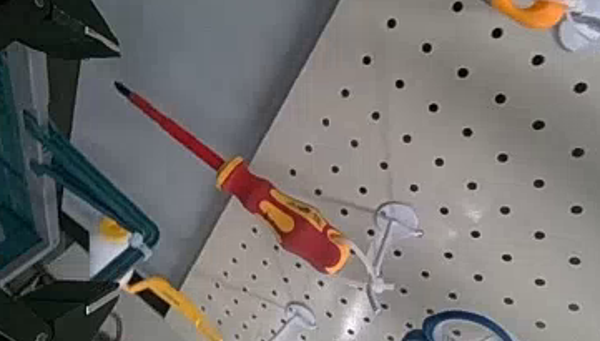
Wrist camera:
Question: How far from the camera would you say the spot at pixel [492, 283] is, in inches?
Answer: 11.4 inches

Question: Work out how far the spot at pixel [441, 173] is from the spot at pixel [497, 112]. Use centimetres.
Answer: 5.7 centimetres

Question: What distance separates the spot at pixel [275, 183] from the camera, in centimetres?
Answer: 34.1 centimetres

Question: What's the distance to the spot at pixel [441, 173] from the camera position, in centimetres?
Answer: 27.2 centimetres

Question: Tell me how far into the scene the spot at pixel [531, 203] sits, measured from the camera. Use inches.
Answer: 10.0 inches

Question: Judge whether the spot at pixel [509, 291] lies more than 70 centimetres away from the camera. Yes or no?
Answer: No

